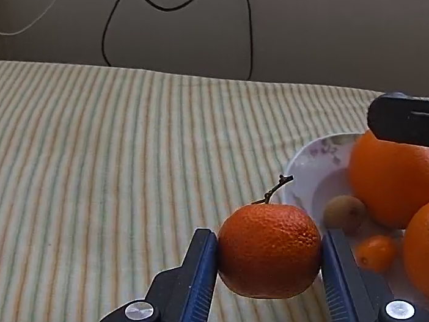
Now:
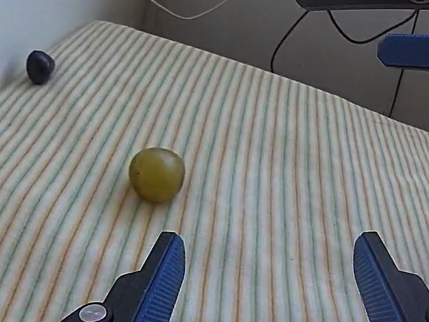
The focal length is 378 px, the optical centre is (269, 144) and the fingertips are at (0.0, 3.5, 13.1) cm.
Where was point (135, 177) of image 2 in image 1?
out of view
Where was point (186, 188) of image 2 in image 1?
out of view
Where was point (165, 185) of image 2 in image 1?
out of view
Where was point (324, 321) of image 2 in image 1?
[67, 303]
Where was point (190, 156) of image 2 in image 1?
out of view
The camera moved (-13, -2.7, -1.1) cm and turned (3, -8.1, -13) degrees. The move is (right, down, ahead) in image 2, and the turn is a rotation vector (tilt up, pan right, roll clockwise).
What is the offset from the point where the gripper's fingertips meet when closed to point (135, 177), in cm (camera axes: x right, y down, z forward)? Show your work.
Same point in image 1: out of view, so can't triangulate
Estimated depth ≈ 20.6 cm
Right of the camera ≈ -7.7 cm
Down from the camera ≈ 1.9 cm
From the fingertips = (right, down, depth) - fingertips = (-7.7, 1.9, 20.6) - (0.0, 3.5, 13.1) = (-7.7, -1.6, 7.5) cm
Between the fingers? no
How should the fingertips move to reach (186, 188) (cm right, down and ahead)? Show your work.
Same point in image 1: out of view, so can't triangulate
Estimated depth ≈ 23.4 cm
Right of the camera = (x - centre x) × depth / focal length = (186 - 269) × 23.4 / 378 = -5.1 cm
Down from the camera = (y - centre y) × depth / focal length = (188 - 144) × 23.4 / 378 = 2.7 cm
From the fingertips = (right, down, depth) - fingertips = (-5.1, 2.7, 23.4) - (0.0, 3.5, 13.1) = (-5.1, -0.8, 10.3) cm
Between the fingers? no
